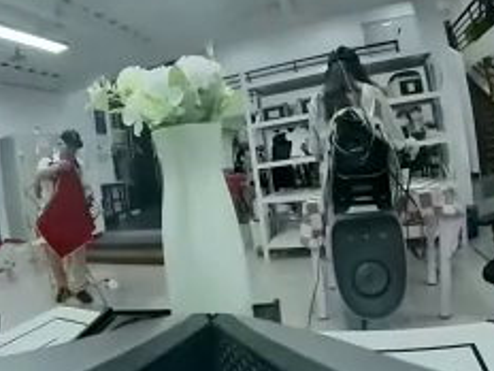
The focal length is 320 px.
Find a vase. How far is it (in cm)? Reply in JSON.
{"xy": [203, 242], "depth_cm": 30.9}
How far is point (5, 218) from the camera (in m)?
3.937
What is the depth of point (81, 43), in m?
3.798
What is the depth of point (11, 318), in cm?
239.4
